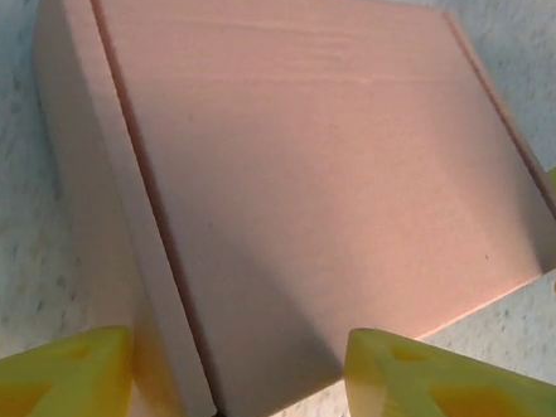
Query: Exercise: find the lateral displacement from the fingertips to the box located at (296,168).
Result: 1.3 cm right
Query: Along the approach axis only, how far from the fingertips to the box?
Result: about 3.7 cm
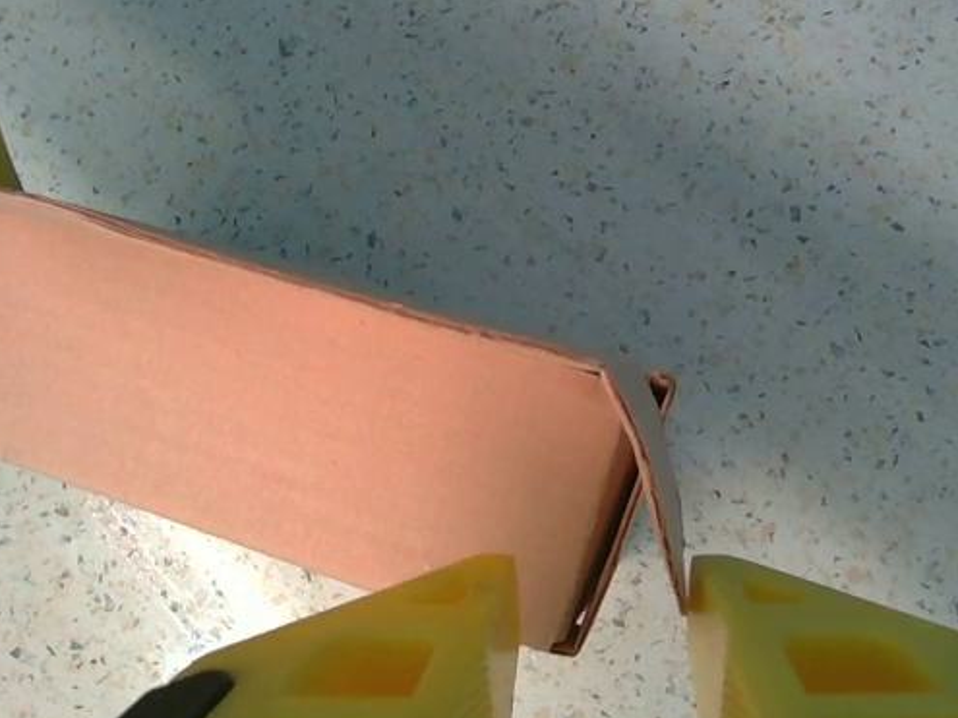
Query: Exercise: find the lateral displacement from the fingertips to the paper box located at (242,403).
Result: 6.2 cm left
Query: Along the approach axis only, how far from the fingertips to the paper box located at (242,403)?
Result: about 4.2 cm
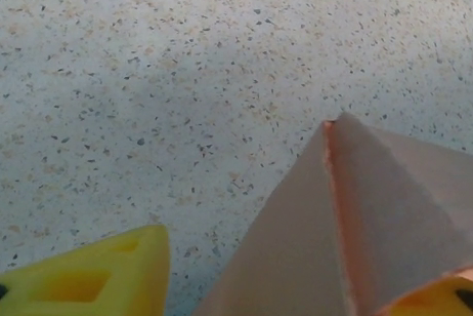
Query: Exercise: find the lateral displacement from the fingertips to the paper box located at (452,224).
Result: 3.2 cm right
